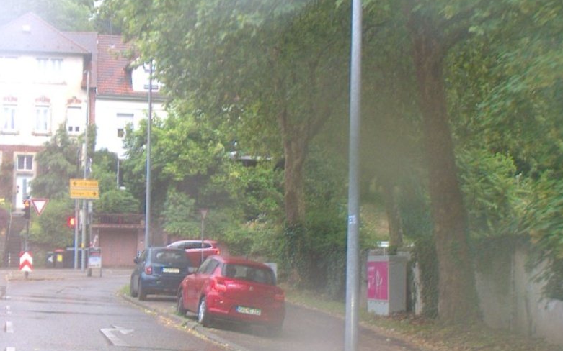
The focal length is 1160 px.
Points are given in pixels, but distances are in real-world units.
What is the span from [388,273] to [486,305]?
5.26m

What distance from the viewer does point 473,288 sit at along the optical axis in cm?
2522

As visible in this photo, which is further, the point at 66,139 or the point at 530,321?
the point at 66,139

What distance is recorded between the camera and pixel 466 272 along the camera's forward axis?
25219 millimetres

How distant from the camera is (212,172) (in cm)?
7293

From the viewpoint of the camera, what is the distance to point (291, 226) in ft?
131

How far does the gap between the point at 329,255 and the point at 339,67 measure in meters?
7.06

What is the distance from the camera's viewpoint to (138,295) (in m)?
35.4

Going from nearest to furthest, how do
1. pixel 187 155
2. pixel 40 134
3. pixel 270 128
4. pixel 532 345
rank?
1. pixel 532 345
2. pixel 270 128
3. pixel 187 155
4. pixel 40 134

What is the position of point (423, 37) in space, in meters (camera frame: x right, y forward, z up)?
(3.09, 26.00, 2.89)

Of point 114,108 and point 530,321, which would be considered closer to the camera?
point 530,321

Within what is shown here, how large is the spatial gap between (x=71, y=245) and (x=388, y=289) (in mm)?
40435

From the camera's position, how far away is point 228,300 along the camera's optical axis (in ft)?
77.8

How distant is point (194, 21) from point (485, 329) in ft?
28.5

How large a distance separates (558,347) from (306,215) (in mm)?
17901

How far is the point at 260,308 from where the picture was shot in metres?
23.8

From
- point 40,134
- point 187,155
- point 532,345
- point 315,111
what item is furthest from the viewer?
point 40,134

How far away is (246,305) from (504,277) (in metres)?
6.08

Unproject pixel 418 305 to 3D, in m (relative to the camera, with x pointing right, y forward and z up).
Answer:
(3.70, 31.69, -3.35)

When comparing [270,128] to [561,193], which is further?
[270,128]

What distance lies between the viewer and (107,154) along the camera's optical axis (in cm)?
7722

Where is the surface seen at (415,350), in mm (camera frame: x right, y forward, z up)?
(2640, 23109, -3311)

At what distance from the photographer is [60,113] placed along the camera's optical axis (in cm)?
7735
